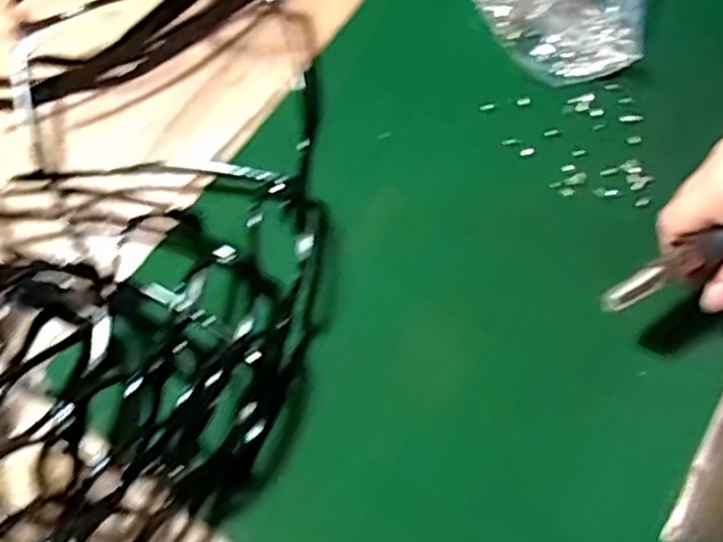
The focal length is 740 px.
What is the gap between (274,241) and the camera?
1.283ft

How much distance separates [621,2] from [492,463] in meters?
0.267

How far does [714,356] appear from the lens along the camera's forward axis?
1.135 ft

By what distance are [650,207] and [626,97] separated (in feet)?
0.219

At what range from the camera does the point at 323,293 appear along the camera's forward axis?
384 mm

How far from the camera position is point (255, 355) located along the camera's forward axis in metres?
0.372

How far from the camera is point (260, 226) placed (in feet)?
1.282

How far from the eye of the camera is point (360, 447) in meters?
0.352

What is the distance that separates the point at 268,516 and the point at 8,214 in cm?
21.1

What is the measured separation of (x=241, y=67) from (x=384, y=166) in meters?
0.116

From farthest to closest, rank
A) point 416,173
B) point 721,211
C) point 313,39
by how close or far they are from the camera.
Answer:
point 313,39
point 416,173
point 721,211

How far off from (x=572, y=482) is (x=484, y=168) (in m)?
0.162

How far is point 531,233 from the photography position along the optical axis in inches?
14.70

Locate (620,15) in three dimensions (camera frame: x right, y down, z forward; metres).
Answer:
(0.148, -0.146, 0.396)

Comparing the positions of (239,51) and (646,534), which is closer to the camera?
(646,534)

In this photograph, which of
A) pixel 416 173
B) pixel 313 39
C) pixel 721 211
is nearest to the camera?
pixel 721 211

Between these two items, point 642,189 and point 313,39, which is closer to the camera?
point 642,189

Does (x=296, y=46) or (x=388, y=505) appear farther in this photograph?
(x=296, y=46)

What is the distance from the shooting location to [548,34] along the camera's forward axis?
41.4cm

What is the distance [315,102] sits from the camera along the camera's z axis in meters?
0.417

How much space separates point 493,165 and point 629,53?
0.103m

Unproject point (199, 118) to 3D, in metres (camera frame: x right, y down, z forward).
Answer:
(-0.092, -0.091, 0.444)

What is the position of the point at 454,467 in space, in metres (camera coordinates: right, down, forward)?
(0.044, 0.089, 0.347)
